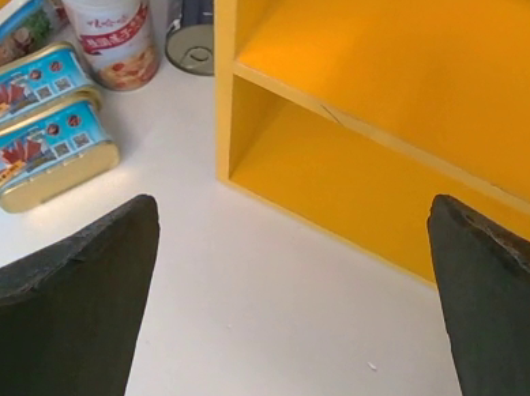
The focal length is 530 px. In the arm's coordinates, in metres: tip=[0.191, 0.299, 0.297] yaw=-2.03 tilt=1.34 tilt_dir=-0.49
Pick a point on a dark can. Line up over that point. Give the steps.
Dark can: at (190, 14)
Where the gripper would land: (244, 327)
Offset right in the picture ≈ -0.058 m
Offset up in the picture ≈ 0.241 m
Picture right, in the arm's axes = (cos(yaw), sin(yaw)) = (cos(-2.03), sin(-2.03)) = (-0.443, -0.896)
Picture up, in the arm's axes = (-sin(yaw), cos(yaw)) = (0.896, -0.443)
Move = offset right · picture right + offset up · picture up = -0.058 · (-0.443, -0.896) + 0.241 · (0.896, -0.443) = (0.242, -0.055) m
Goal = tip + move = (0.191, 0.299) + (0.242, -0.055) = (0.433, 0.244) m
Length of the move = √(0.242² + (-0.055)²) = 0.248 m
Already lined up (within 0.02 m)? 0.248 ≥ 0.02, so no
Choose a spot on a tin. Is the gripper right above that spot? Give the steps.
Tin: at (59, 147)
Where the gripper would land: (244, 327)
Offset right in the picture ≈ -0.146 m
Offset up in the picture ≈ 0.122 m
Picture right, in the arm's axes = (cos(yaw), sin(yaw)) = (cos(-2.03), sin(-2.03)) = (-0.443, -0.896)
Picture up, in the arm's axes = (-sin(yaw), cos(yaw)) = (0.896, -0.443)
Move = offset right · picture right + offset up · picture up = -0.146 · (-0.443, -0.896) + 0.122 · (0.896, -0.443) = (0.174, 0.077) m
Goal = tip + move = (0.191, 0.299) + (0.174, 0.077) = (0.365, 0.376) m
Length of the move = √(0.174² + 0.077²) = 0.190 m
Lined up (within 0.02 m)? 0.190 ≥ 0.02, so no
